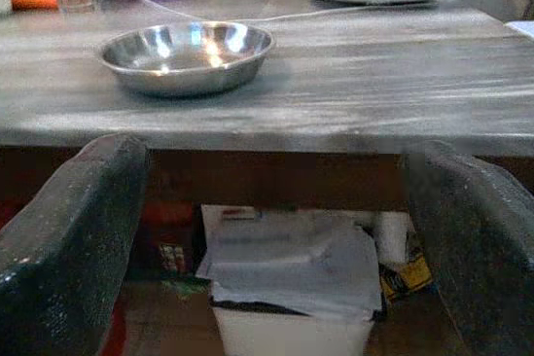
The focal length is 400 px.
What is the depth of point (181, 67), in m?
0.376
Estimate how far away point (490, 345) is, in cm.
6.9
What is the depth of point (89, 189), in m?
0.069
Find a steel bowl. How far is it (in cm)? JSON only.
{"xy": [187, 56], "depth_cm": 38.6}
